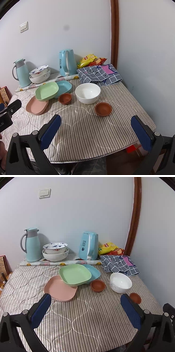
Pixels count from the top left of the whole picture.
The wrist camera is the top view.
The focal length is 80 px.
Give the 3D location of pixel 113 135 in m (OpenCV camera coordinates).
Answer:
(0.096, 0.178, 0.262)

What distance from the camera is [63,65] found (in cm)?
52.0

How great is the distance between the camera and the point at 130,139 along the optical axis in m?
0.236

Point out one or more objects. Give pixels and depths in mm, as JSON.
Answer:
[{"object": "green plate", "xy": [47, 91], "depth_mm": 451}, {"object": "blue plate", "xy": [64, 87], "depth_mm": 520}, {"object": "pink plate", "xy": [36, 105], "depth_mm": 402}, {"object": "white bowl", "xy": [87, 93], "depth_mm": 436}, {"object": "small brown bowl", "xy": [65, 98], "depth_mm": 430}]

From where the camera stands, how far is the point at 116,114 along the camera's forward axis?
0.333m

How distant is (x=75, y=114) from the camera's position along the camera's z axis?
1.162ft

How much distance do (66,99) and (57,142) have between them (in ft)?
0.746

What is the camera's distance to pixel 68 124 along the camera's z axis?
12.32 inches

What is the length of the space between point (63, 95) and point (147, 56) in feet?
1.749

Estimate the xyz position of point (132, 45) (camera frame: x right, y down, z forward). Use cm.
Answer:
(31.3, -31.0, 47.7)

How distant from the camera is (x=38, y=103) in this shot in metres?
0.417

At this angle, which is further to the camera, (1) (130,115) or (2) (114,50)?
(2) (114,50)

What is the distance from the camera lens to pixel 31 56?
59.9 centimetres

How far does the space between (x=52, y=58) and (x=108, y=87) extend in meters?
0.540

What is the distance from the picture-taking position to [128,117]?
313mm

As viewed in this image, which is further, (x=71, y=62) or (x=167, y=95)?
(x=71, y=62)

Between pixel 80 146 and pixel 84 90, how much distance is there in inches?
10.86

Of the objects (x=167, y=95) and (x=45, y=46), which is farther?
(x=45, y=46)
